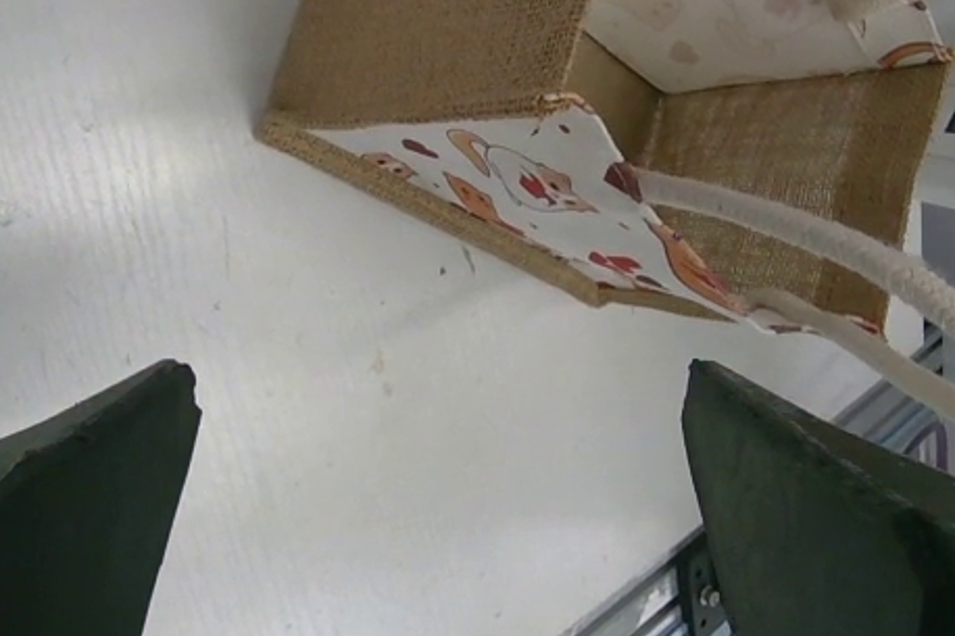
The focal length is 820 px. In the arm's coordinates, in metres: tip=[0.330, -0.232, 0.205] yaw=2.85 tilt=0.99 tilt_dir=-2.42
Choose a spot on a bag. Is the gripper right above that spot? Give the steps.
Bag: pixel (447, 84)
Where the gripper would land: (125, 289)
Gap right in the picture ≈ 0.062 m
Gap up in the picture ≈ 0.066 m
Picture right, in the arm's axes = (cos(yaw), sin(yaw)) = (cos(2.85), sin(2.85)) = (-0.958, 0.287)
Picture up, in the arm's axes = (-sin(yaw), cos(yaw)) = (-0.287, -0.958)
Move = gap right × picture right + gap up × picture up = 0.062 × (-0.958, 0.287) + 0.066 × (-0.287, -0.958) = (-0.078, -0.045) m
Goal = tip + move = (0.330, -0.232) + (-0.078, -0.045) = (0.252, -0.277) m
Length of the move = √((-0.078)² + (-0.045)²) = 0.090 m
Lined up (within 0.02 m)? 0.090 ≥ 0.02, so no
